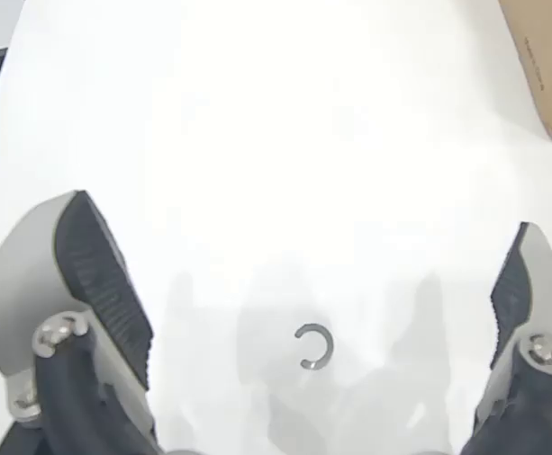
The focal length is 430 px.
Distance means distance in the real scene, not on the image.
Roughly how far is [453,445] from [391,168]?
5.04 inches

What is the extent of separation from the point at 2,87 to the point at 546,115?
0.337 metres

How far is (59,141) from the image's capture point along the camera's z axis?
0.266 metres

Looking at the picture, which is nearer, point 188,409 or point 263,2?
point 188,409

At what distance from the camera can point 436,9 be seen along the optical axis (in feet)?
0.825

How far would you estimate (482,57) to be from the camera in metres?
0.233

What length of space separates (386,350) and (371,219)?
0.204 feet

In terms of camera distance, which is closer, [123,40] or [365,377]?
[365,377]

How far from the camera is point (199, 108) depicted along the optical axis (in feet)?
0.844

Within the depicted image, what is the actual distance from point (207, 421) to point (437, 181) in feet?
0.507

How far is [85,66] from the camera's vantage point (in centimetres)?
28.7

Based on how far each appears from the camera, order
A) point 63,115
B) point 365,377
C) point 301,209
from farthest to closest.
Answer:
point 63,115 > point 301,209 > point 365,377

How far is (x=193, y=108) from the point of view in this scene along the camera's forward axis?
25.8 centimetres

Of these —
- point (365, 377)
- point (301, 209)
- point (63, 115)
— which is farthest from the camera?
point (63, 115)

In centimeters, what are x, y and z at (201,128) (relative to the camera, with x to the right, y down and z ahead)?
(-4.3, -5.8, 25.1)

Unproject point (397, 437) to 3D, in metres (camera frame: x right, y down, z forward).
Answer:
(0.049, 0.084, 0.172)

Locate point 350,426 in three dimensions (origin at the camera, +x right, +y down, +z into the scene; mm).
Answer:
(31, 82, 177)

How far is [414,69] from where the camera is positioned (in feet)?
0.782

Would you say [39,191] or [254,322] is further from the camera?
[39,191]

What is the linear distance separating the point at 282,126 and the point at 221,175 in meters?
0.044

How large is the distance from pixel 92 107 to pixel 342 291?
19.5 centimetres

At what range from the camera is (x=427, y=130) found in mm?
222

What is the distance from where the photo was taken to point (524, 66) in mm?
224
